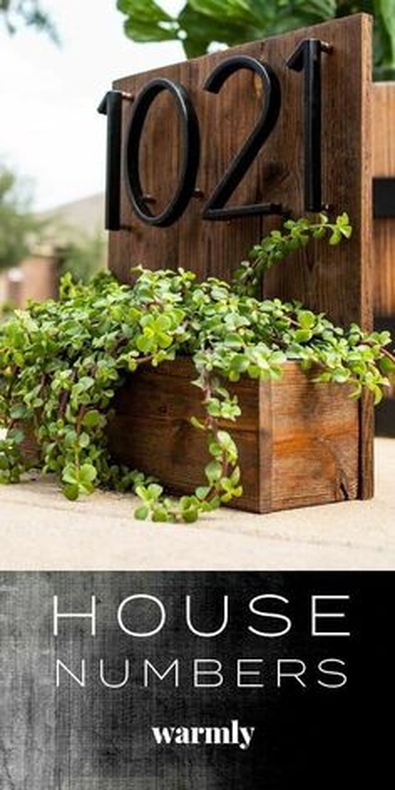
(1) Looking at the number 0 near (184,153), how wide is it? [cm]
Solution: 9.3 cm
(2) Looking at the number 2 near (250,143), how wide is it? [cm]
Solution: 9.8 cm
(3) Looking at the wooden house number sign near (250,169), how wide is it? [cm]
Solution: 36.6 cm
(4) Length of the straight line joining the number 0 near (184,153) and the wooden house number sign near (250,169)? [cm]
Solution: 10.3 cm
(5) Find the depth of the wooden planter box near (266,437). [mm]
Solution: 1772 mm
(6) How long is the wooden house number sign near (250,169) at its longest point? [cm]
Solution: 58.2 cm
